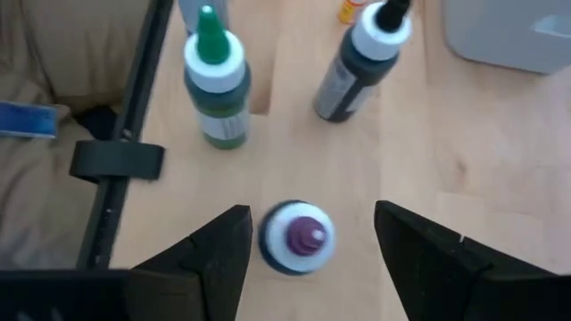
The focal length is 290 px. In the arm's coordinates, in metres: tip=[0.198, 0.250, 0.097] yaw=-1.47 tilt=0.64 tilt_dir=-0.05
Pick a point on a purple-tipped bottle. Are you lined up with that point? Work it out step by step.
Purple-tipped bottle: at (298, 234)
Spot straight below the gripper: (313, 211)
Gap right in the picture ≈ -0.006 m
Gap up in the picture ≈ -0.008 m
Picture right, in the arm's axes = (cos(yaw), sin(yaw)) = (cos(-1.47), sin(-1.47)) = (0.101, -0.995)
Picture up, in the arm's axes = (-sin(yaw), cos(yaw)) = (0.995, 0.101)
Move = gap right * picture right + gap up * picture up = -0.006 * (0.101, -0.995) + (-0.008) * (0.995, 0.101) = (-0.009, 0.005) m
Goal = tip + move = (0.198, 0.250) + (-0.009, 0.005) = (0.189, 0.255) m
Length of the move = sqrt((-0.009)^2 + 0.005^2) = 0.010 m
Lined up (within 0.02 m)? 0.010 < 0.02, so yes
